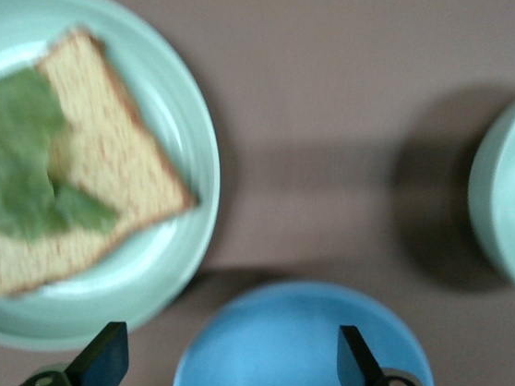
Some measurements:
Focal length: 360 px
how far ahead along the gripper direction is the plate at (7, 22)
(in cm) 4.9 cm.
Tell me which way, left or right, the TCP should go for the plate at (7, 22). Left.
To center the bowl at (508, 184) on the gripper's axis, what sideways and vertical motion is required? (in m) Right by 0.162 m; up by 0.073 m.
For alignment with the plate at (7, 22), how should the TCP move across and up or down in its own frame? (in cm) Left by 12.9 cm; up by 16.3 cm.
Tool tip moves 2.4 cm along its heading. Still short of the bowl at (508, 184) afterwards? Yes.
